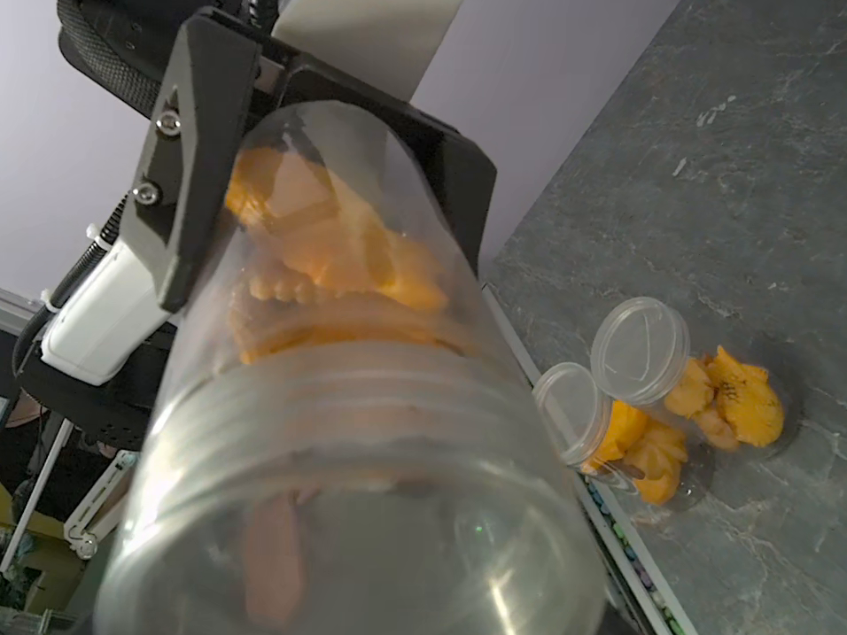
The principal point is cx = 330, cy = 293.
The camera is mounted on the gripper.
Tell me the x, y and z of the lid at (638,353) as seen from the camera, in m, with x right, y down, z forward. 0.184, 0.044, 0.373
